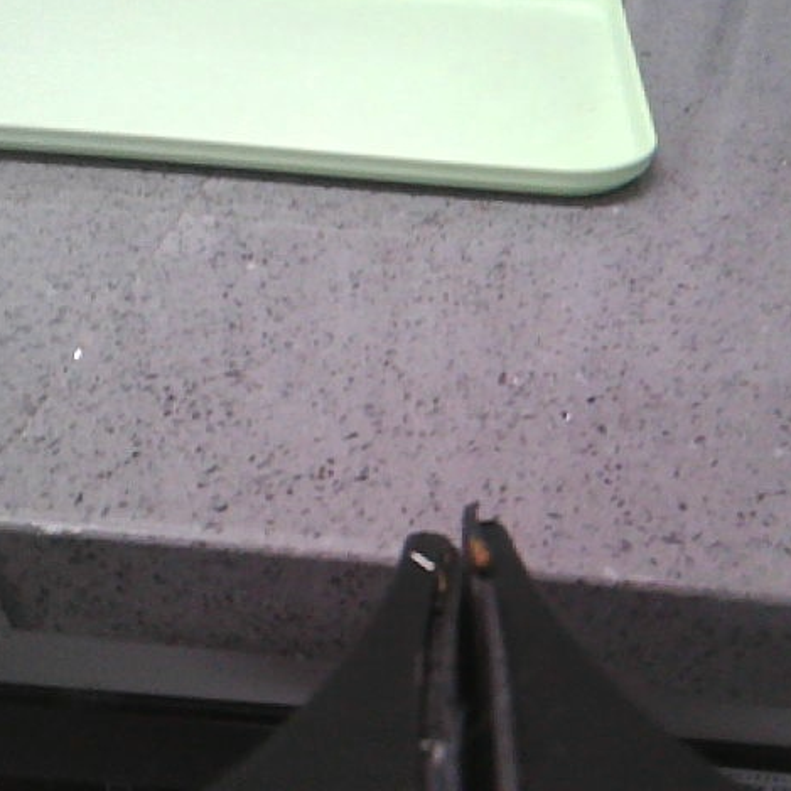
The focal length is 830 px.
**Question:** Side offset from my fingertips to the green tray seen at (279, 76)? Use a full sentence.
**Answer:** Centering the tool tip on the green tray seen at (279, 76) calls for a sideways translation of 3.1 in left.

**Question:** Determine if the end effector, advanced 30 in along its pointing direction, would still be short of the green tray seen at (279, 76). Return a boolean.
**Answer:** False

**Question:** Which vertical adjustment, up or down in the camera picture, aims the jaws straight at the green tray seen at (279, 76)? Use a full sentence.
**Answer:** In the wrist camera frame, the gripper points at the green tray seen at (279, 76) by going up.

